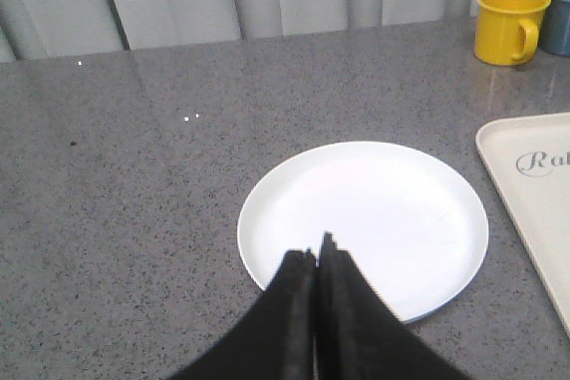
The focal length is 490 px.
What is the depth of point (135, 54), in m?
0.656
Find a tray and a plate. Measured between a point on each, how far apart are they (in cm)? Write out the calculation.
Tray: pixel (563, 170), depth ≈ 41.1 cm
Plate: pixel (393, 204), depth ≈ 40.4 cm
Gap in the image plane ≈ 14.6 cm
Depth gap = 41.1 - 40.4 = 0.7 cm
Distance = √(gap in the image plane² + depth gap²) = √(14.6² + 0.7²) = 14.6 cm
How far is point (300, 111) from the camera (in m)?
0.523
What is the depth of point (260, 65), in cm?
60.7
